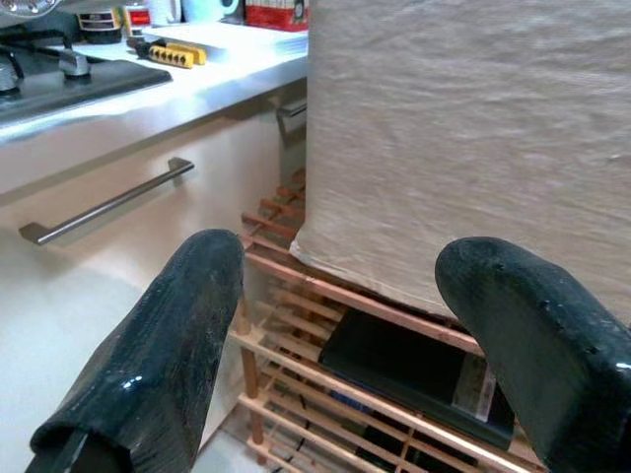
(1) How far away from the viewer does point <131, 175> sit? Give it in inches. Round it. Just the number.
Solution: 18
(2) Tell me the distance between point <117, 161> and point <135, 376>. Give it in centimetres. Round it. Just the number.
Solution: 43
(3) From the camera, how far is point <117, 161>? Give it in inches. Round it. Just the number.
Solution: 17
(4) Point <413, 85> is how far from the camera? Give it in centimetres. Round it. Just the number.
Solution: 30
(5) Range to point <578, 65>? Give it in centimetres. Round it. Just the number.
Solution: 24
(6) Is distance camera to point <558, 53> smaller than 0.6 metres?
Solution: yep
